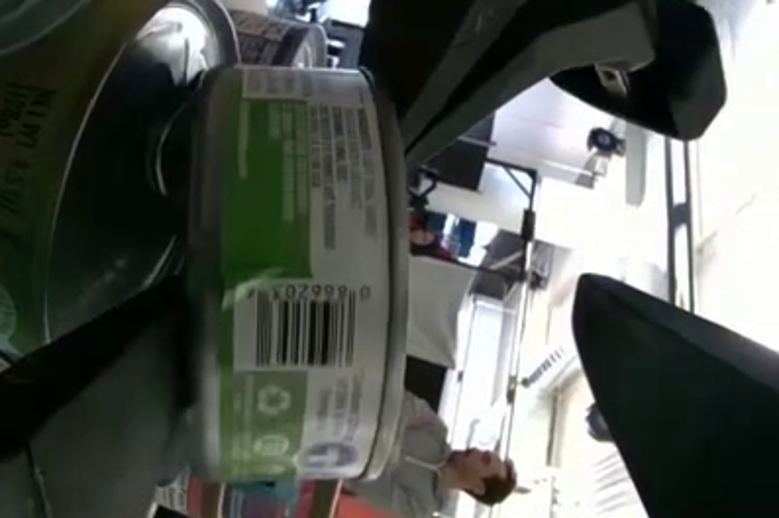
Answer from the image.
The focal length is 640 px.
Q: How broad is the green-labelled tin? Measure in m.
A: Close to 0.032 metres.
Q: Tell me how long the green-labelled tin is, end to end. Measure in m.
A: That's around 0.068 metres.
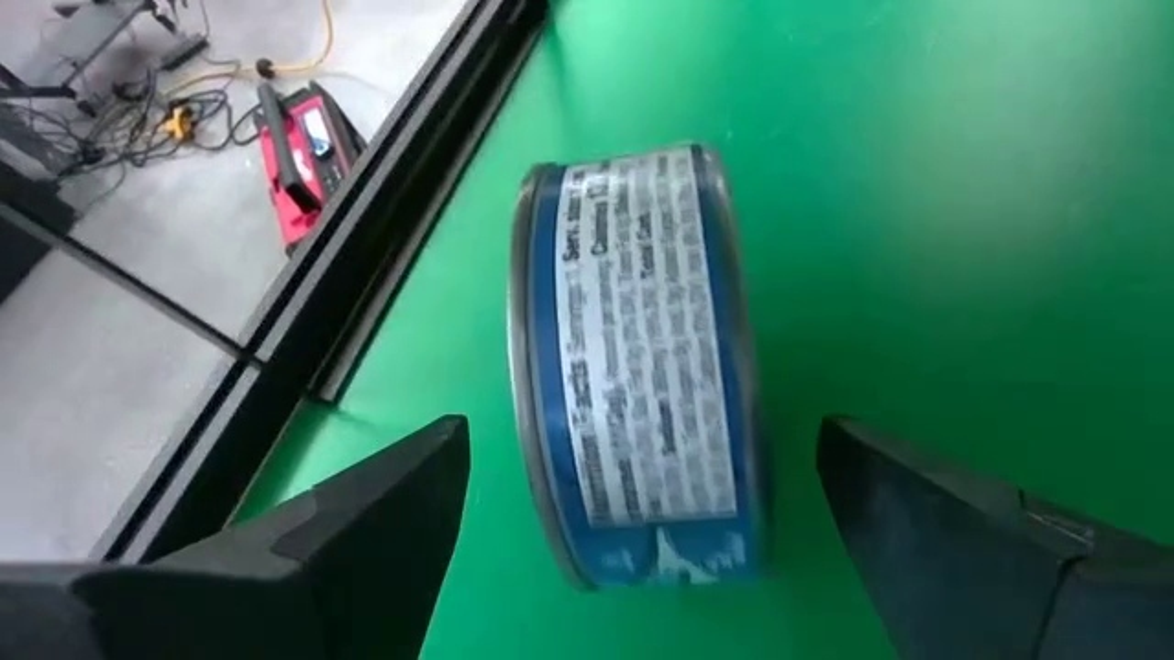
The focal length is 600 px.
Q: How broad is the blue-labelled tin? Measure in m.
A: Close to 0.039 metres.
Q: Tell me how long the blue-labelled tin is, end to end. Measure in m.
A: That's around 0.079 metres.
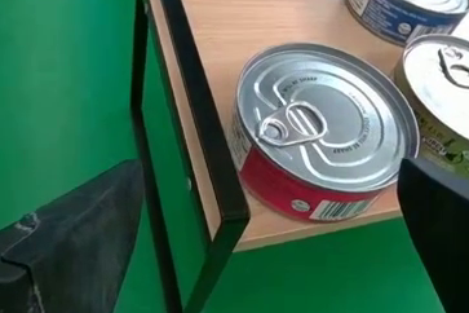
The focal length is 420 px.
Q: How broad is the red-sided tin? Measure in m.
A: Close to 0.081 metres.
